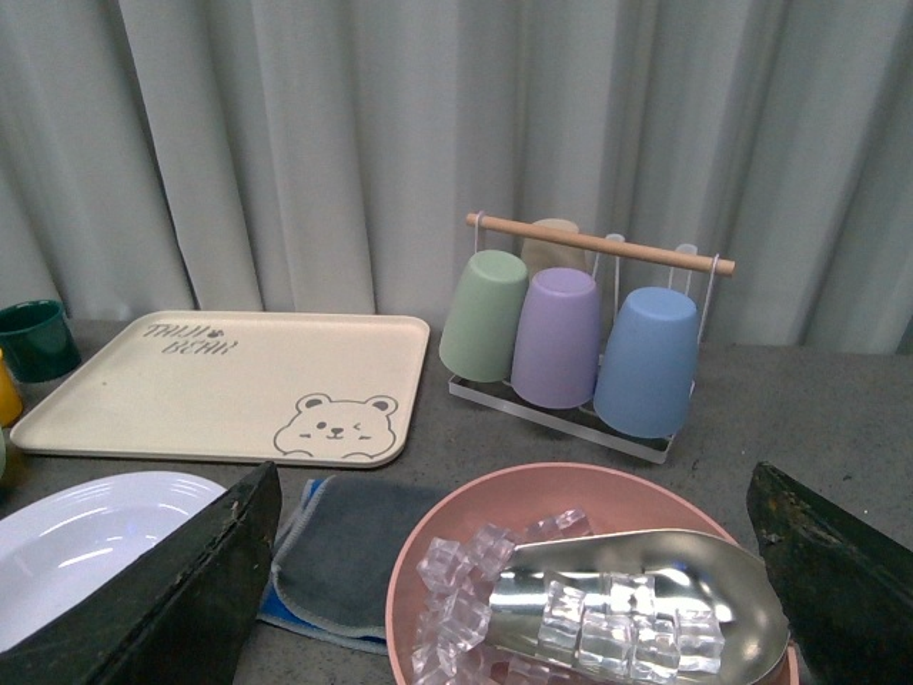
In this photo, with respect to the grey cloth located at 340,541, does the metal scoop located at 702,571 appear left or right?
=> Right
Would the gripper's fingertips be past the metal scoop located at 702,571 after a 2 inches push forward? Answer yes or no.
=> No
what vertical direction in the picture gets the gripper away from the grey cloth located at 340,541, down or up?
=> Up
